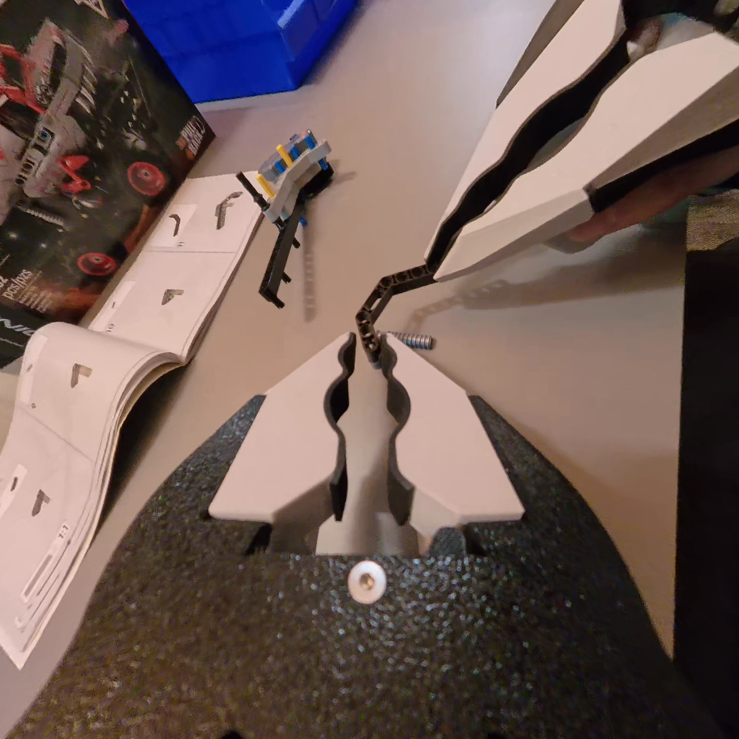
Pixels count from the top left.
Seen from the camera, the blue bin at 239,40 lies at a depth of 12.2 in.
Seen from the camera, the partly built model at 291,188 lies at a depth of 9.4 in.
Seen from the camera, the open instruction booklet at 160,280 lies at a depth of 10.6 in.
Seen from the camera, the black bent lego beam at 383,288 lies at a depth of 6.1 in.
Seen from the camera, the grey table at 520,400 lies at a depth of 5.9 in.
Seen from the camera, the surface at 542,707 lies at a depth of 1.5 in.
